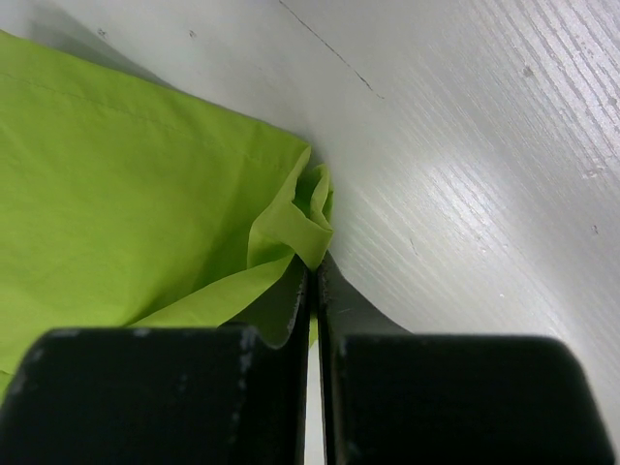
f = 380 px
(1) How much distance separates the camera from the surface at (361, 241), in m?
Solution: About 0.212m.
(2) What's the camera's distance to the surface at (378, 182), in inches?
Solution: About 7.6in.
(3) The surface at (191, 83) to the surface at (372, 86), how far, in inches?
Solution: They're about 3.6in apart.
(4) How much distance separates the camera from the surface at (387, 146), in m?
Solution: The depth is 0.184m.
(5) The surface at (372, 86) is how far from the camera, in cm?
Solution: Its depth is about 17.4cm.
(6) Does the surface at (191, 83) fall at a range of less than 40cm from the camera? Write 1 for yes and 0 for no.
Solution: 1
